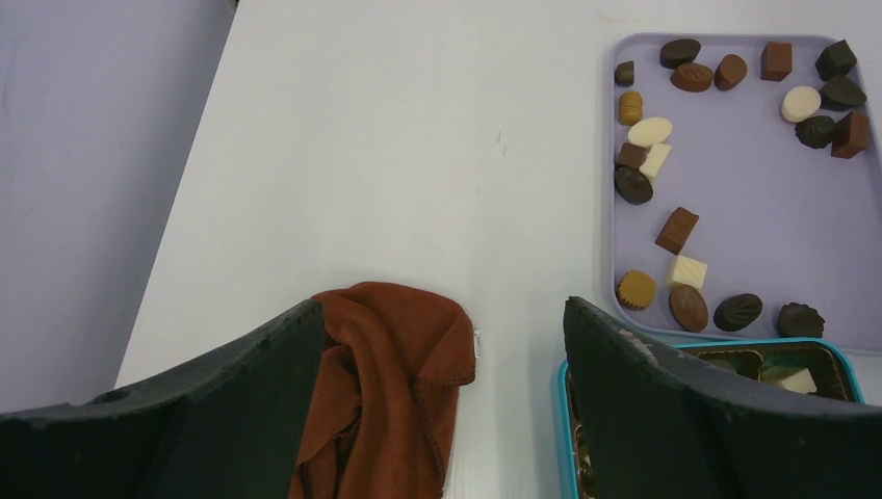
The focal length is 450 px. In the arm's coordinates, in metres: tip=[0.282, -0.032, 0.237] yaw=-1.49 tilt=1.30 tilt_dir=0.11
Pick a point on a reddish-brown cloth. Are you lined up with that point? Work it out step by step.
Reddish-brown cloth: pixel (396, 368)
Where the gripper would land, going straight down: (477, 388)
Error right in the image ≈ -0.060 m
Error up in the image ≈ 0.013 m
Image right, in the arm's axes = (cos(yaw), sin(yaw)) = (cos(-1.49), sin(-1.49)) = (0.081, -0.997)
Image up, in the arm's axes = (-sin(yaw), cos(yaw)) = (0.997, 0.081)
Move = error right × image right + error up × image up = -0.060 × (0.081, -0.997) + 0.013 × (0.997, 0.081) = (0.008, 0.061) m
New position = tip + move = (0.282, -0.032) + (0.008, 0.061) = (0.290, 0.029) m
Distance to move = √(0.008² + 0.061²) = 0.062 m
Lined up (within 0.02 m)? 0.062 ≥ 0.02, so no
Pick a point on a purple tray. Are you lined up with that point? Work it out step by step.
Purple tray: pixel (785, 239)
Where the gripper would land, going straight down: (477, 388)
Error right in the image ≈ 0.258 m
Error up in the image ≈ 0.112 m
Image right, in the arm's axes = (cos(yaw), sin(yaw)) = (cos(-1.49), sin(-1.49)) = (0.081, -0.997)
Image up, in the arm's axes = (-sin(yaw), cos(yaw)) = (0.997, 0.081)
Move = error right × image right + error up × image up = 0.258 × (0.081, -0.997) + 0.112 × (0.997, 0.081) = (0.133, -0.248) m
New position = tip + move = (0.282, -0.032) + (0.133, -0.248) = (0.415, -0.280) m
Distance to move = √(0.133² + (-0.248)²) = 0.281 m
Lined up (within 0.02 m)? 0.281 ≥ 0.02, so no
